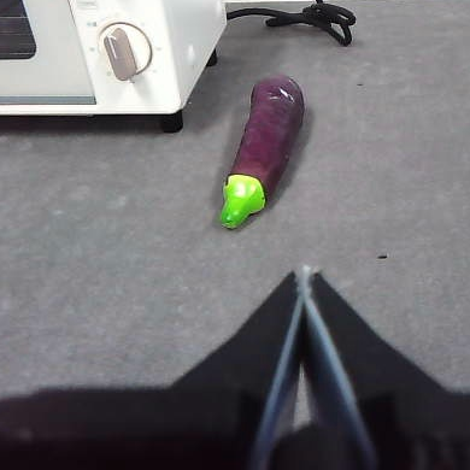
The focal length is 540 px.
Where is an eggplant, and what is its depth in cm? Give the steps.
Position in the image: (272, 125)
Edge pixels: (239, 146), (288, 161)
Size in pixels = sqrt((288 - 239)**2 + (161 - 146)**2) = 51 px
Physical size ~ 3.5 cm
Depth = focal length * physical size / size in pixels = 540 * 3.5 / 51 = 37.1 cm
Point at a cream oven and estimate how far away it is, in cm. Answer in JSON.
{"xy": [64, 3], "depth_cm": 37.1}
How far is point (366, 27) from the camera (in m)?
0.662
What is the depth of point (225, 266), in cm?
31.3
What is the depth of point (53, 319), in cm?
28.2
